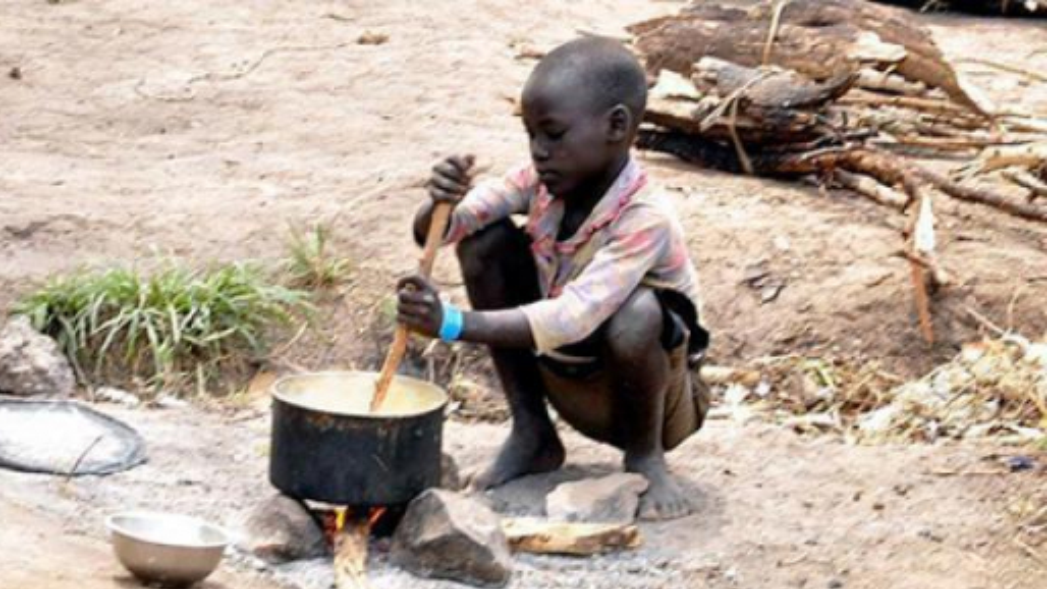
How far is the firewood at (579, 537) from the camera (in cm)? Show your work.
Opposite edges: (503, 533), (639, 542)
Real size ~ 31.9 cm
Apparent size = sqrt((639 - 503)**2 + (542 - 533)**2) = 136 px
Focal length ~ 2110 px
Depth = focal length * real size / apparent size = 2110 * 31.9 / 136 = 494.9 cm
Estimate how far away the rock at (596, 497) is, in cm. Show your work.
Opposite edges: (546, 495), (640, 499)
Real size ~ 23.0 cm
Apparent size = sqrt((640 - 546)**2 + (499 - 495)**2) = 94 px
Depth = focal length * real size / apparent size = 2110 * 23.0 / 94 = 516.3 cm
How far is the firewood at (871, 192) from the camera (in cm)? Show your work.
Opposite edges: (833, 173), (907, 205)
Real size ~ 27.2 cm
Apparent size = sqrt((907 - 833)**2 + (205 - 173)**2) = 81 px
Depth = focal length * real size / apparent size = 2110 * 27.2 / 81 = 708.5 cm
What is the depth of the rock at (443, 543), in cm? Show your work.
Opposite edges: (389, 551), (510, 552)
Real size ~ 27.0 cm
Apparent size = sqrt((510 - 389)**2 + (552 - 551)**2) = 121 px
Depth = focal length * real size / apparent size = 2110 * 27.0 / 121 = 470.8 cm
